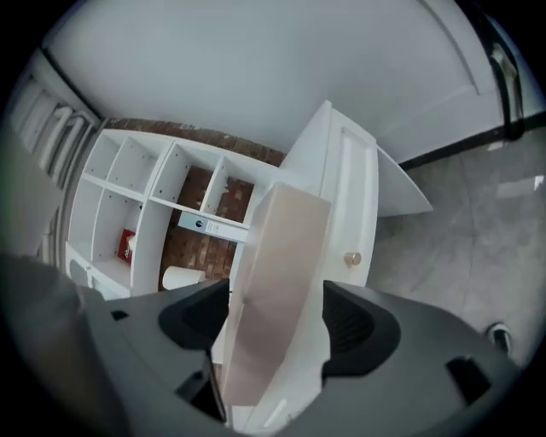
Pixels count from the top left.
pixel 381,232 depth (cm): 75.3
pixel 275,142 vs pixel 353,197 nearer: pixel 353,197
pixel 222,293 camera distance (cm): 7.3
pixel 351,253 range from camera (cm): 17.0
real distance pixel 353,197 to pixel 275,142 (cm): 78.4
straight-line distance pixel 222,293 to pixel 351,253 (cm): 17.5
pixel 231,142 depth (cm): 81.9
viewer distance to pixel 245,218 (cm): 72.9
